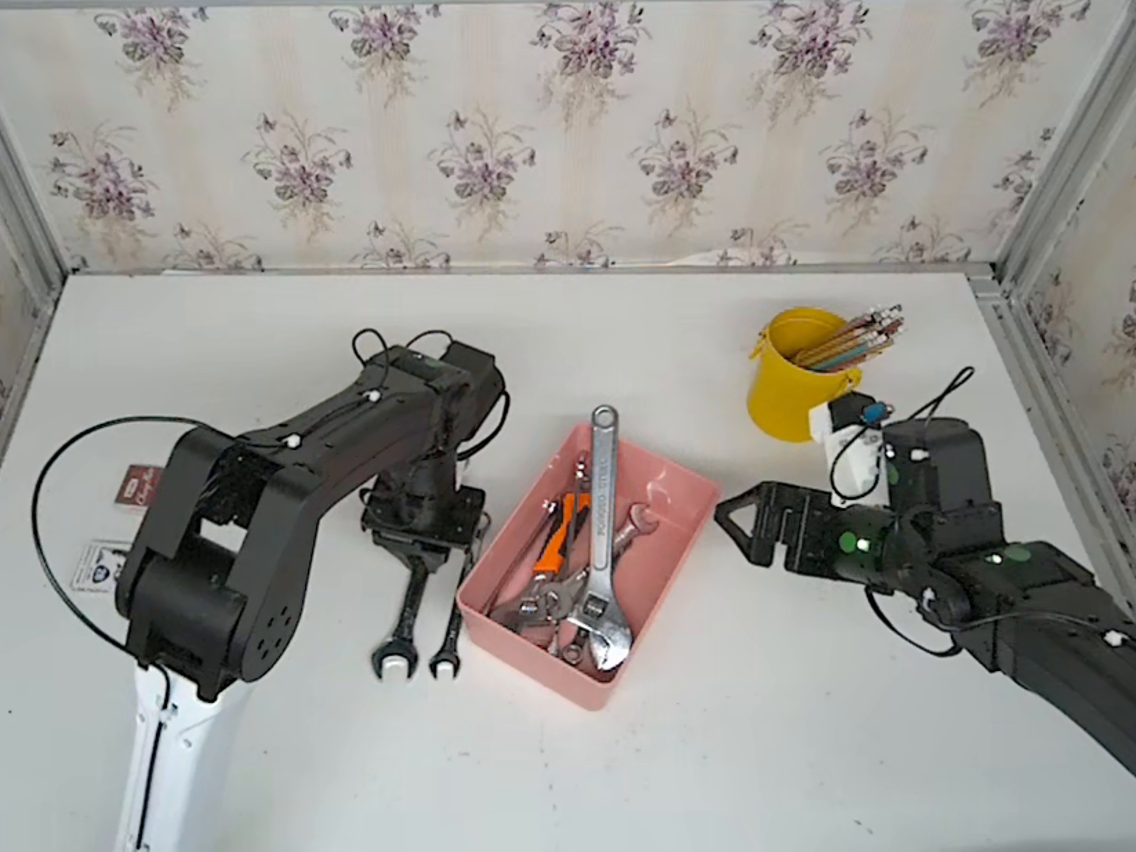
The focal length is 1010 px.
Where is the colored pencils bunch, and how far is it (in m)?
(859, 340), 0.963 m
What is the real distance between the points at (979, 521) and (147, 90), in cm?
89.6
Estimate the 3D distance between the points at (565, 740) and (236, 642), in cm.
41.4
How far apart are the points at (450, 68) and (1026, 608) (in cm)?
75.4
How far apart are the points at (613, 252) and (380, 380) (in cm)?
60.5
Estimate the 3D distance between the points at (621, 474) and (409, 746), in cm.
31.8
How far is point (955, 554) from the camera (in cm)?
67.3
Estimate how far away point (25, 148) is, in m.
1.122
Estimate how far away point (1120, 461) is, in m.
1.090
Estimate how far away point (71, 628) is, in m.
0.515
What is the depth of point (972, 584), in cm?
61.6
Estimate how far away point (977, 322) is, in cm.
119.2
